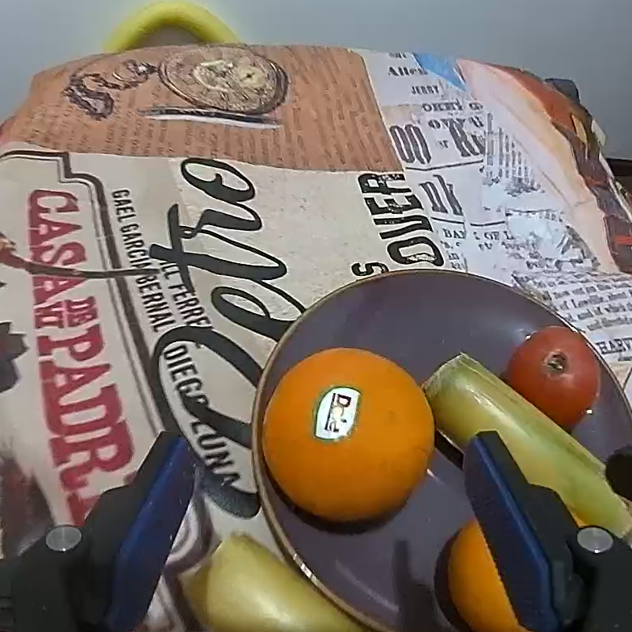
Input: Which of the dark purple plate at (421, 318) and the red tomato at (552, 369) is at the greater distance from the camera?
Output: My answer is the dark purple plate.
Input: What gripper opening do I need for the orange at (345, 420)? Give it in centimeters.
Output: Around 6.2cm across.
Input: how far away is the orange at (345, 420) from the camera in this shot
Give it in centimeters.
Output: Roughly 16.1cm from the viewpoint.
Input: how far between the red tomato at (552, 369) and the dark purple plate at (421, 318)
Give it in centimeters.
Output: I get 7.5cm.
